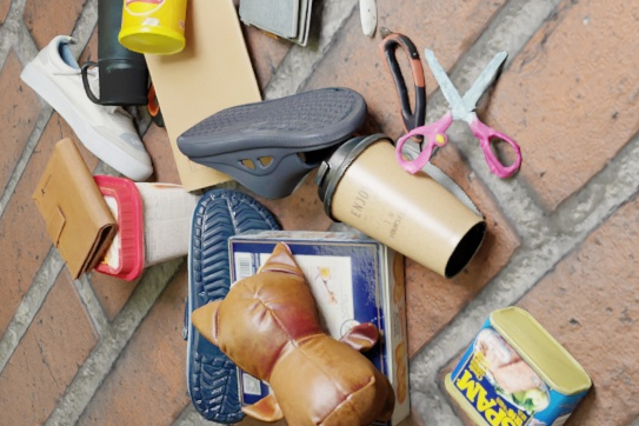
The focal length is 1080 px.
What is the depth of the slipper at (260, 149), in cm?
108.3
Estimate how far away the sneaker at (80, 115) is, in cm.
137.4
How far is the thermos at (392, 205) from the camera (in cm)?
96.2
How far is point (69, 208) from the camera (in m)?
1.226
